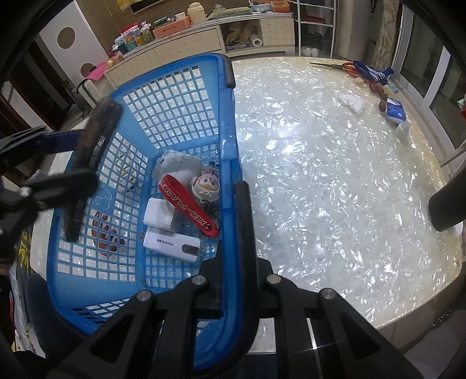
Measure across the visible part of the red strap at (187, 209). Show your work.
Physical size ≈ 1.9 cm
Opposite edges: (182, 214), (196, 202)
Apparent size = √((196 - 182)² + (214 - 202)²) = 18 px
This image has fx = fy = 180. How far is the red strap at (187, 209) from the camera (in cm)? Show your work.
Distance = focal length · physical size / apparent size = 180 · 1.9 / 18 = 19.0 cm
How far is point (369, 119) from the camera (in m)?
0.24
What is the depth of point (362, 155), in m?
0.21
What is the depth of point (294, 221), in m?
0.20
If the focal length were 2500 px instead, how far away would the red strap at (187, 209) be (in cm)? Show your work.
Distance = focal length · physical size / apparent size = 2500 · 1.9 / 18 = 263.9 cm
